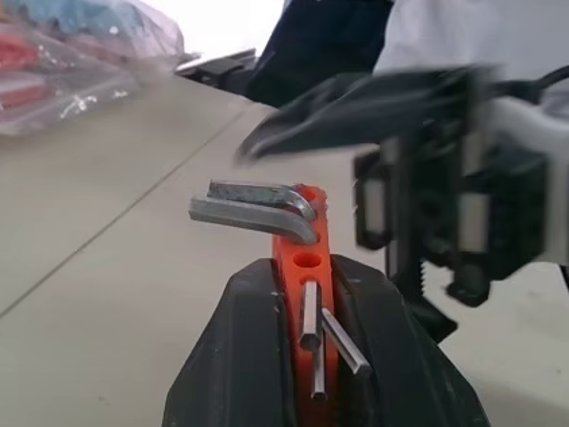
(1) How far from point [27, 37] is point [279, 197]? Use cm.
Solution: Approx. 50 centimeters
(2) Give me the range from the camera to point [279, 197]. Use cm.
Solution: Approx. 9 centimeters
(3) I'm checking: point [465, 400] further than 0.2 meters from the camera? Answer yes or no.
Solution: No
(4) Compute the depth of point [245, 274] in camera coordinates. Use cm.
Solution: Approx. 9 centimeters
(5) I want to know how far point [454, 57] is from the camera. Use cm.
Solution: Approx. 72 centimeters
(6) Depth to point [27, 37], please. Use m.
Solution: Approx. 0.50 meters
